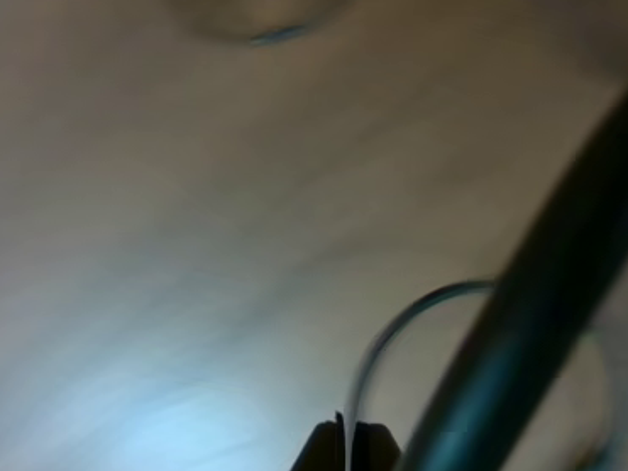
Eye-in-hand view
In this picture, how far from the camera is the surface at [452, 149] in millimetres? A rough figure will do.
Answer:
291 mm
camera to the surface at [16, 131] distance pls
Give it in millimetres. A rough figure will do.
Answer:
392 mm
So how far away from us is the surface at [544, 4] in this picture in millimetres? A rough figure will do.
Answer:
275 mm
Okay, the surface at [291, 368] versus the surface at [11, 329]: which one's closer to the camera?
Answer:
the surface at [291, 368]
The surface at [291, 368] to the surface at [24, 2], how far in millimetres? A rough figure will do.
Answer:
306 mm
Find the real distance, not the image one, between the surface at [11, 329] and the surface at [16, 131]. Give it in millimetres. A rough figure will do.
Answer:
137 mm
